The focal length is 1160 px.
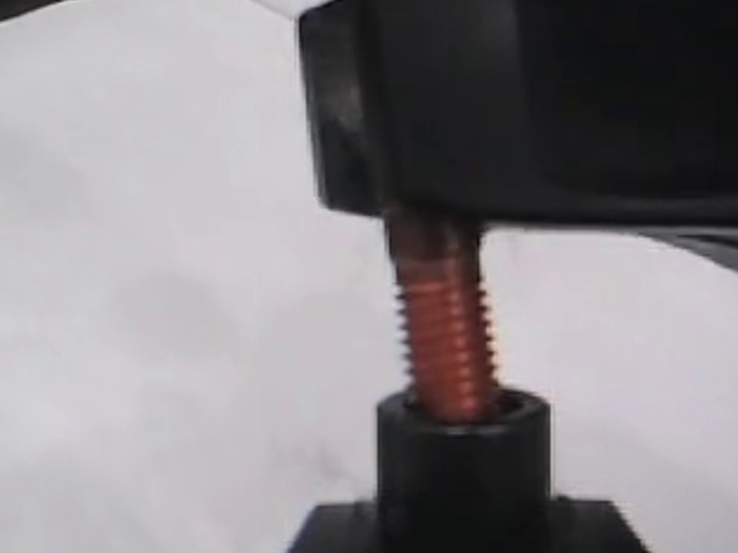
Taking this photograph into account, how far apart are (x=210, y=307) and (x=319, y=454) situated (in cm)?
8.7

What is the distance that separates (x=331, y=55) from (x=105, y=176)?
17.37 inches

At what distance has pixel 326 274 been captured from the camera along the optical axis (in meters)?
0.532

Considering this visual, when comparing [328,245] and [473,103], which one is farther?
[328,245]

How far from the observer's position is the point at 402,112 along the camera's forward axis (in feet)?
0.344

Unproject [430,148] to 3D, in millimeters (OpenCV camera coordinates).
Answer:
(6, -11, 104)

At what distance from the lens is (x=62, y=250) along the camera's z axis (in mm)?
491

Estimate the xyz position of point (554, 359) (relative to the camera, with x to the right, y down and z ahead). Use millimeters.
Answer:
(84, 38, 521)

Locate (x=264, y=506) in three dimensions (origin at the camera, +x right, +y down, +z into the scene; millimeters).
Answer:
(-37, 82, 415)

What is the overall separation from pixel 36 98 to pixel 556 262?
0.877 ft

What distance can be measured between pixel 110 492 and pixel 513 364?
18.8 cm

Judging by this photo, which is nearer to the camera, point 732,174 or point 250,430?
point 732,174

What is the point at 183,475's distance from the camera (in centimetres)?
41.5

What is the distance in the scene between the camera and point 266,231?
54.3cm

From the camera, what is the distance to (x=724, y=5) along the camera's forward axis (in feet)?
0.335

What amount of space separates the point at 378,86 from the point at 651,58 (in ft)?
0.081

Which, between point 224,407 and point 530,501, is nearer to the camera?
point 530,501

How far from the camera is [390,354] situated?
49.9cm

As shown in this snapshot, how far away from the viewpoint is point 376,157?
109 mm

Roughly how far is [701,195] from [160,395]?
0.360 m

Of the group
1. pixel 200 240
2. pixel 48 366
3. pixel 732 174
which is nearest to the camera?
pixel 732 174

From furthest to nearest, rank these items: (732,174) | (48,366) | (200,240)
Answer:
(200,240) → (48,366) → (732,174)

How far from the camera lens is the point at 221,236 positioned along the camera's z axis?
20.94 inches
